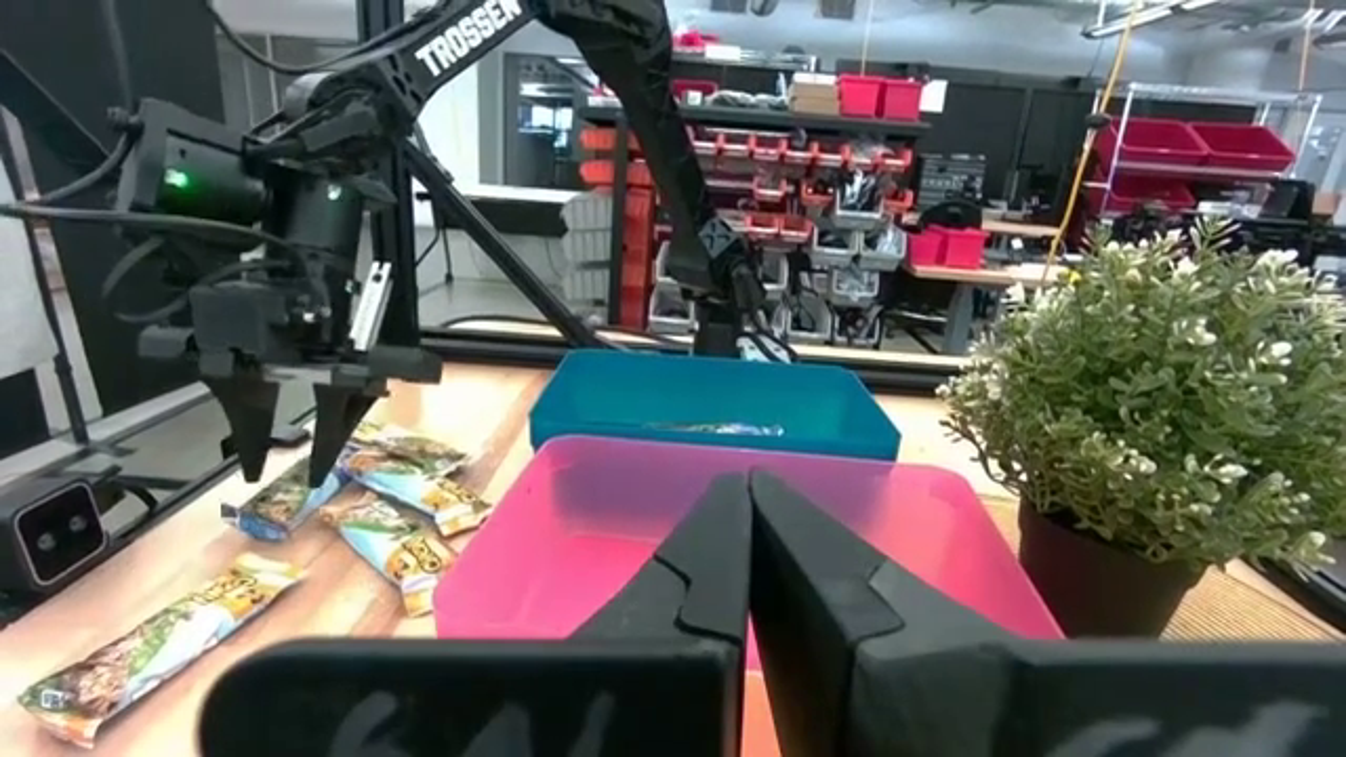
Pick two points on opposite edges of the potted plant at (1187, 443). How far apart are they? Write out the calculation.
Real size ≈ 14.1 cm
Opposite edges: (1087, 258), (1250, 558)
Apparent size = sqrt((1250 - 1087)^2 + (558 - 258)^2) = 341 px
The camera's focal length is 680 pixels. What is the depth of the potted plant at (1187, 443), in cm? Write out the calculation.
Depth = focal length * real size / apparent size = 680 * 14.1 / 341 = 28.1 cm
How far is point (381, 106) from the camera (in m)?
0.461
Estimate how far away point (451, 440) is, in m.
0.578
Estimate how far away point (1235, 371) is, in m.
0.266
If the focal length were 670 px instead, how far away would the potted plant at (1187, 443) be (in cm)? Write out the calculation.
Depth = focal length * real size / apparent size = 670 * 14.1 / 341 = 27.7 cm
